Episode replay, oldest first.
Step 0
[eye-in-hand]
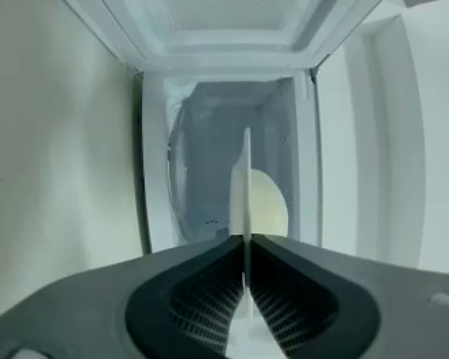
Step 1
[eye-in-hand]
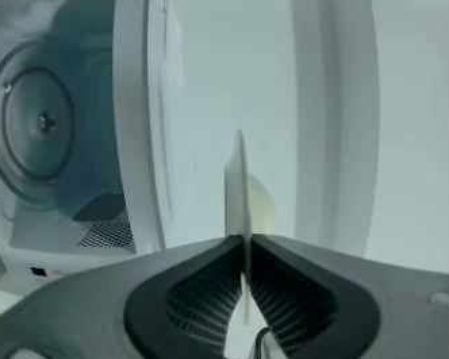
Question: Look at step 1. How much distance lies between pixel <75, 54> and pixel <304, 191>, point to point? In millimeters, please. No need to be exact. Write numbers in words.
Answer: Six hundred eighty-three millimetres

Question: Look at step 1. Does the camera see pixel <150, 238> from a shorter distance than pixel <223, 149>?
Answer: Yes

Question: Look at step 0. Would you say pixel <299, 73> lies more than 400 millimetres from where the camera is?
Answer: No

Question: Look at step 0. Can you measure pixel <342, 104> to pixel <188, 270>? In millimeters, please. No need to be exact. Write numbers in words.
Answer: Seven hundred one millimetres

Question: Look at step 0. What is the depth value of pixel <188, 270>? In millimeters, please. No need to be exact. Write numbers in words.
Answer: Eighty-three millimetres

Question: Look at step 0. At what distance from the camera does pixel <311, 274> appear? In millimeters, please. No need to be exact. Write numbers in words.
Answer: Seventy millimetres

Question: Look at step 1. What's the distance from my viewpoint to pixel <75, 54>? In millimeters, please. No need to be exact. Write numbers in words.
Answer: Three hundred twenty-one millimetres

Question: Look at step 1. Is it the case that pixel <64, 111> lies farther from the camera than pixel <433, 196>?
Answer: No

